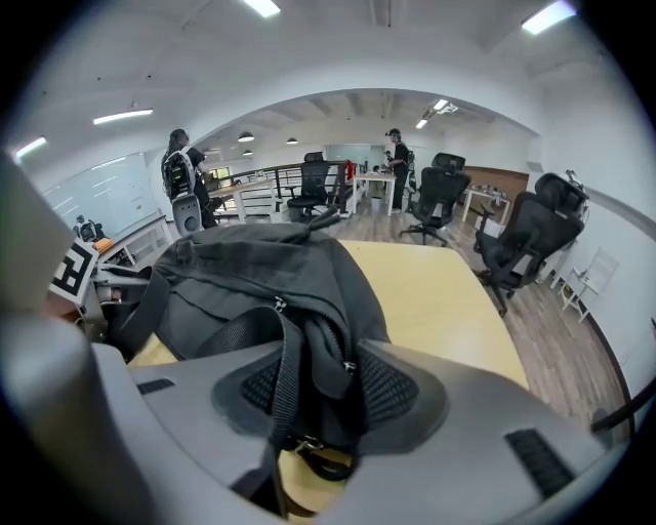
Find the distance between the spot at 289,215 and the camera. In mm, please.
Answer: 2860 mm
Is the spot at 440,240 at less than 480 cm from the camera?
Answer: Yes
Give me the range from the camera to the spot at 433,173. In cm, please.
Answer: 123.2 cm
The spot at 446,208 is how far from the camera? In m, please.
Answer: 1.425 m
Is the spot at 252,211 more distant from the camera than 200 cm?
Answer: Yes
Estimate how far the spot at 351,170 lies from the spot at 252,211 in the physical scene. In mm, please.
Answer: 2338 mm
